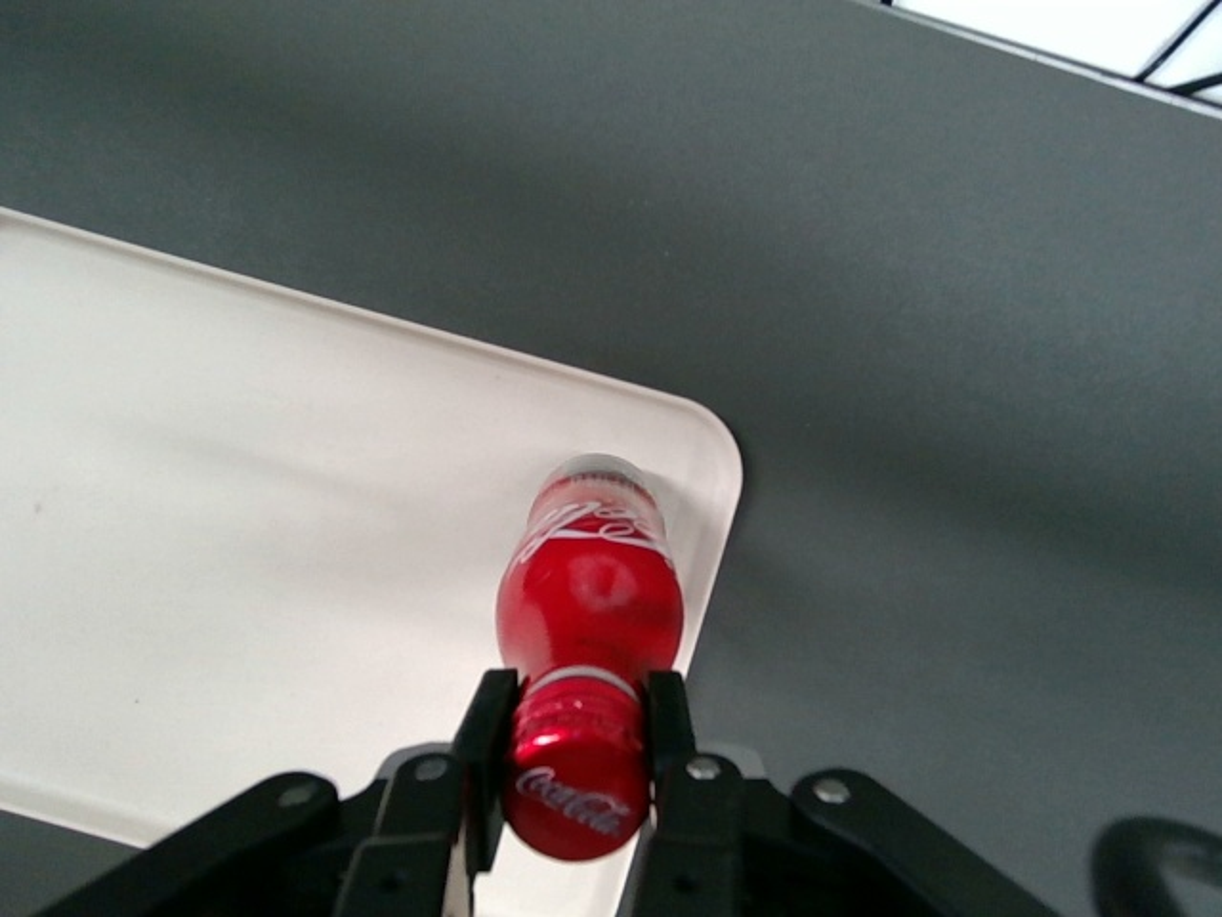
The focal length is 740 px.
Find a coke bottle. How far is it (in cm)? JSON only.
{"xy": [589, 608], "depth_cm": 17.2}
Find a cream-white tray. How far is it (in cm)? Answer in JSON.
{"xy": [230, 537], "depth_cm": 33.7}
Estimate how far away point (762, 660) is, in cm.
33.9
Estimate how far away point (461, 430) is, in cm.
33.2
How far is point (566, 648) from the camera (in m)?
0.161
